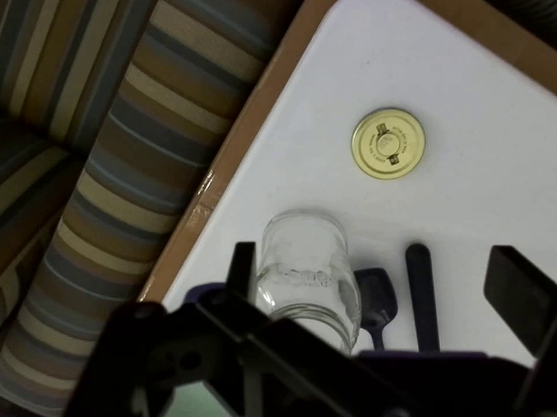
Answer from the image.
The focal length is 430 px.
Width of the lid please.
(A) 656 mm (B) 143 mm (C) 306 mm (D) 67 mm
Answer: D
